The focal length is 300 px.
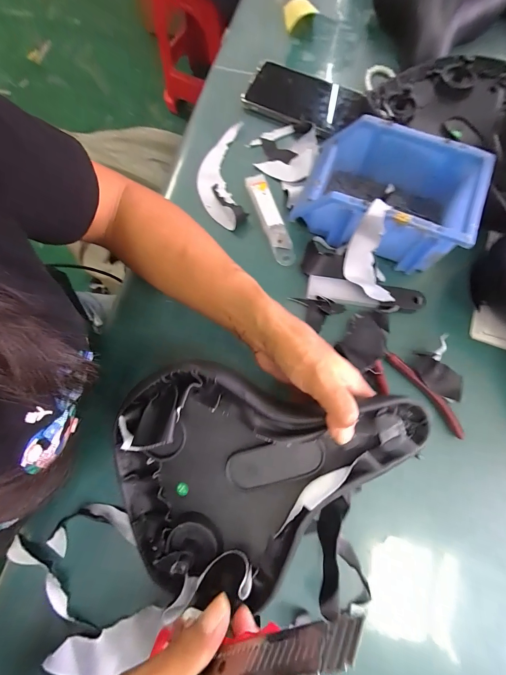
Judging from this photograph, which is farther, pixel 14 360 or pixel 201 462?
pixel 201 462

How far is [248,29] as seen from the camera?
50.9cm

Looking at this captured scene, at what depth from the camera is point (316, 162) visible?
1.243 feet

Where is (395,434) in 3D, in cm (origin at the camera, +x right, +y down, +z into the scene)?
(10.7, 7.3, 22.7)

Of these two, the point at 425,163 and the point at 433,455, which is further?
the point at 425,163

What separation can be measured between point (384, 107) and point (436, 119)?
7.8 cm

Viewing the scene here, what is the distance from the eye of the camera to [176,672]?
160mm

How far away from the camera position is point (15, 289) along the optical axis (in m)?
0.172

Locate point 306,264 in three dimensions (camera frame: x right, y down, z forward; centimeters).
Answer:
(6.1, -8.4, 34.5)

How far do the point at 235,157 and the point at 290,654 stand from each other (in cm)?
47.7

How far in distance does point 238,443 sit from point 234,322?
10.0 centimetres

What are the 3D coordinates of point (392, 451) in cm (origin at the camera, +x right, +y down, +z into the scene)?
(10.6, 8.6, 22.8)

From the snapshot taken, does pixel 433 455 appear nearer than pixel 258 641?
No

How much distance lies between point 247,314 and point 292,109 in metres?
0.346

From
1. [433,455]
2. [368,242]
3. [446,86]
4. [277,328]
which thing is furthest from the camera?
[446,86]

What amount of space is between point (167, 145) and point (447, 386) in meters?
0.964

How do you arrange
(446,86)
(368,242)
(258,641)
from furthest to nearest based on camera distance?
(446,86) > (368,242) > (258,641)

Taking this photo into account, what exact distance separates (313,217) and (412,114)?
0.638 feet

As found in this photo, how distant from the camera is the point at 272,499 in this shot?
8.99 inches

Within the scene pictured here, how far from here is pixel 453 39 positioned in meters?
0.475

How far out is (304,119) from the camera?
0.415 m

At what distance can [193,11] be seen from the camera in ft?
3.612

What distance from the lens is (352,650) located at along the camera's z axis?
0.131 metres
